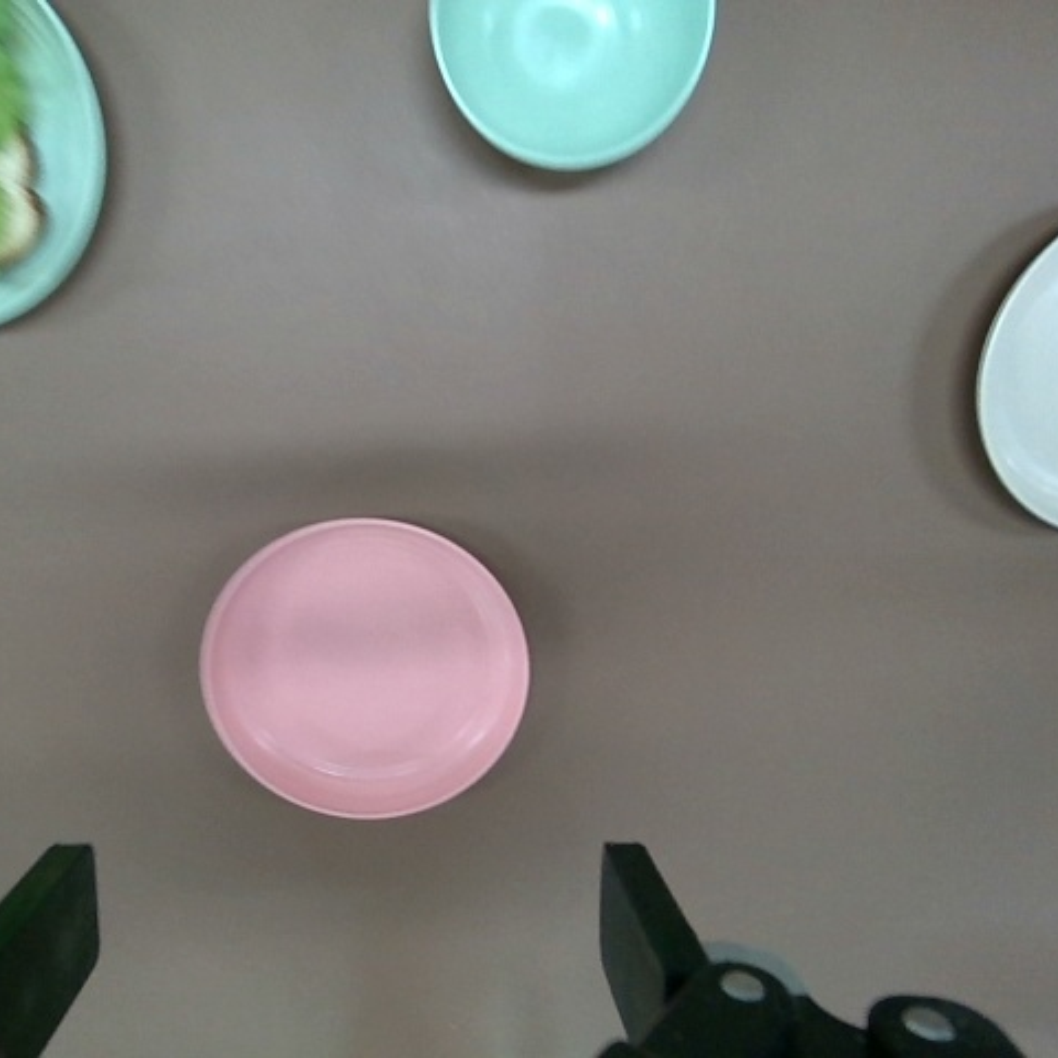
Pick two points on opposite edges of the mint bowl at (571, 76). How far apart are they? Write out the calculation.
Physical size ≈ 12.4 cm
Edges: (446, 85), (695, 85)
Size in the image = 695 - 446 = 249 px
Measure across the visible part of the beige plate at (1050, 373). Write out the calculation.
Physical size ≈ 15.0 cm
Edges: (1040, 254), (1040, 519)
Size in the image = 519 - 254 = 265 px
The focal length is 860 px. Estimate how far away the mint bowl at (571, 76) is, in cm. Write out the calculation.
Distance = focal length × physical size / size in the image = 860 × 12.4 / 249 = 42.8 cm
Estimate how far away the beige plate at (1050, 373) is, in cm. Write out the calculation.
Distance = focal length × physical size / size in the image = 860 × 15.0 / 265 = 48.7 cm
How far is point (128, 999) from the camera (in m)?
0.608
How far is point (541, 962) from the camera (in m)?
0.601
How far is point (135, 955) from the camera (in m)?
0.598
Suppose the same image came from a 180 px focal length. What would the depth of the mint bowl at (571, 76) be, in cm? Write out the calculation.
Distance = focal length × physical size / size in the image = 180 × 12.4 / 249 = 9.0 cm
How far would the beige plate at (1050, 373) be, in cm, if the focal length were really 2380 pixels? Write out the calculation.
Distance = focal length × physical size / size in the image = 2380 × 15.0 / 265 = 134.7 cm
